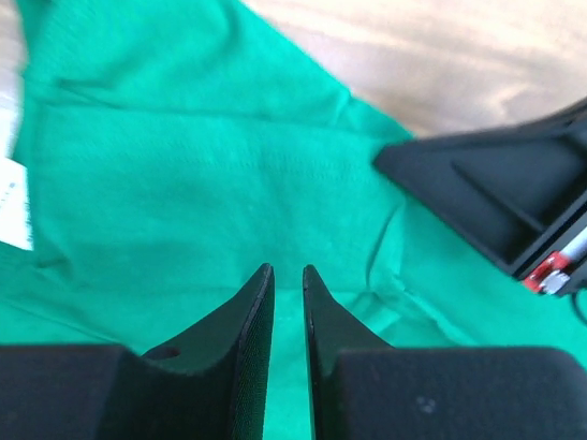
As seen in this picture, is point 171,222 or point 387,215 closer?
point 171,222

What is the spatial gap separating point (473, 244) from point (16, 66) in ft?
0.701

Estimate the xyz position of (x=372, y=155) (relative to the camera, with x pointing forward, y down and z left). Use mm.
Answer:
(213, -33, -40)

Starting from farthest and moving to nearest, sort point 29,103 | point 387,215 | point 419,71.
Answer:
point 419,71 > point 387,215 > point 29,103

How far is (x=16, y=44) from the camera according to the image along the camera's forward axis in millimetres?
178

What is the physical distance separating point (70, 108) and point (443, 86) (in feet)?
0.682

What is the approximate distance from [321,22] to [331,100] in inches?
2.01

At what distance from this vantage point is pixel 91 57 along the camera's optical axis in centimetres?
17.2

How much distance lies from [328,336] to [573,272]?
0.434ft

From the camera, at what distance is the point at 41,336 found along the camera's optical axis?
0.607ft

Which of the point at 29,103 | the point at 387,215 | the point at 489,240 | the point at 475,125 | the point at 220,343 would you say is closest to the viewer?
the point at 220,343

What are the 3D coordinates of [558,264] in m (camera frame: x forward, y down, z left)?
(0.169, 0.018, -0.109)

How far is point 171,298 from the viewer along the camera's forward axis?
0.202 meters

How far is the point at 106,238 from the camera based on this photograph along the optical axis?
7.38 inches

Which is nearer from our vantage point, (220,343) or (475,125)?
(220,343)

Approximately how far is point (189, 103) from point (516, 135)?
0.478ft

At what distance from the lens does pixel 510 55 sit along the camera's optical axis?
277mm

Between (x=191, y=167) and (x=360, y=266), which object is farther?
(x=360, y=266)

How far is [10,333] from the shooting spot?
0.594 ft

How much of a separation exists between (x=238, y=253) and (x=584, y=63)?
0.293 m

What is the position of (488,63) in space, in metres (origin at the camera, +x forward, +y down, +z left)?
(0.271, -0.103, -0.128)

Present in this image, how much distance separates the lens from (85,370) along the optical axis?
33 millimetres

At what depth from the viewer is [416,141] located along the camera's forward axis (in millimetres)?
197
